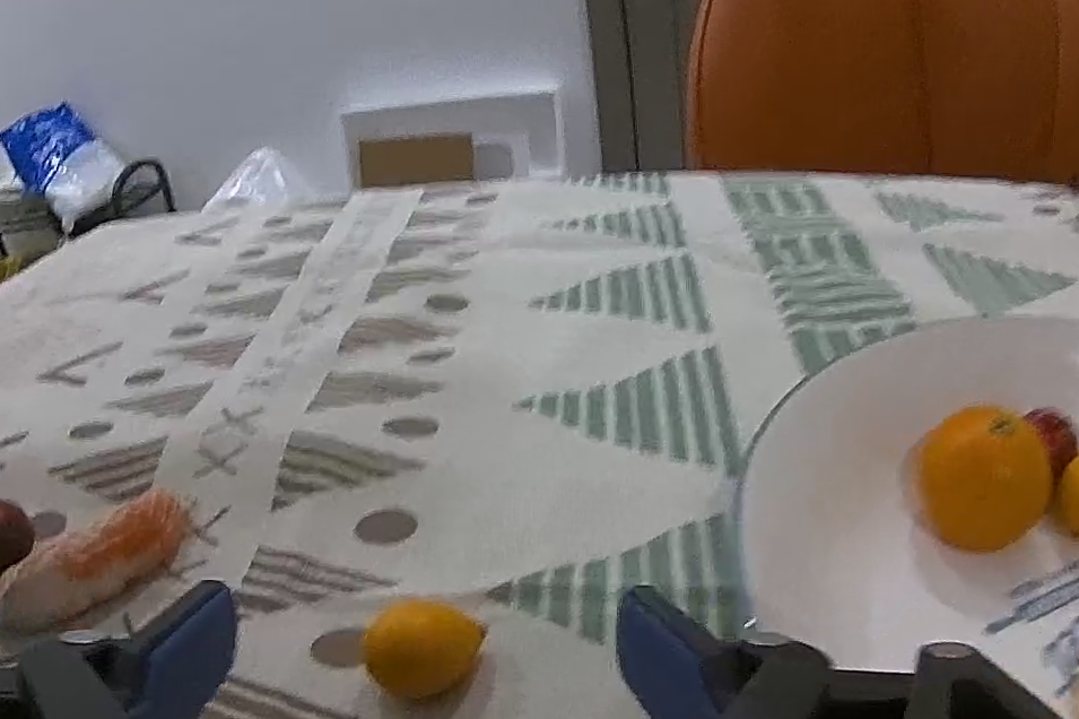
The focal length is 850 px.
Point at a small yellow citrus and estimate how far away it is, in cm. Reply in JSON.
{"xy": [421, 646], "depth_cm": 18.5}
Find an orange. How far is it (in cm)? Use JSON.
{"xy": [980, 471], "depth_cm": 17.7}
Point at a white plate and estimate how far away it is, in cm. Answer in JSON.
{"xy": [842, 569], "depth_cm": 18.0}
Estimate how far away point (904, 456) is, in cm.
20.4
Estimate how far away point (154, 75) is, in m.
1.761
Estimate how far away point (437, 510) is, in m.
0.246
